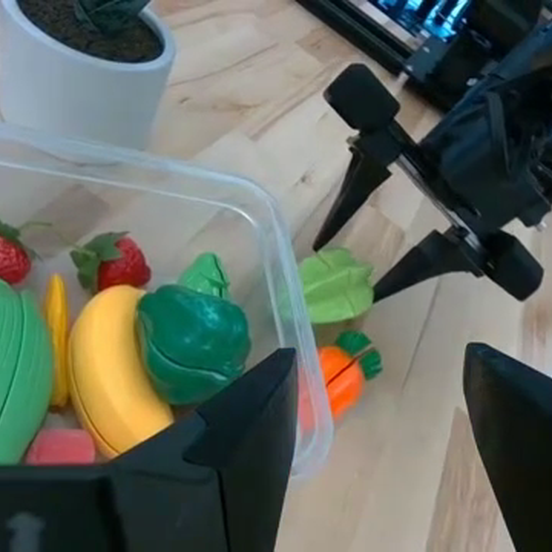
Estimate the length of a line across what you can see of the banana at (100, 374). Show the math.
Real span ≈ 3.2 cm
Edges: (69, 382), (143, 364)
Apparent span = √((143 - 69)² + (382 - 364)²) = 76 px
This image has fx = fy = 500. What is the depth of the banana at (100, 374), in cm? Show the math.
Depth = focal length × real span / apparent span = 500 × 3.2 / 76 = 21.1 cm
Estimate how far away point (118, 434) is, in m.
0.206
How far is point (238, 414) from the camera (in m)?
0.072
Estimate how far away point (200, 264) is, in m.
0.278
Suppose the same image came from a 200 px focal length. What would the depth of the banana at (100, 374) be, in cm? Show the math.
Depth = focal length × real span / apparent span = 200 × 3.2 / 76 = 8.4 cm
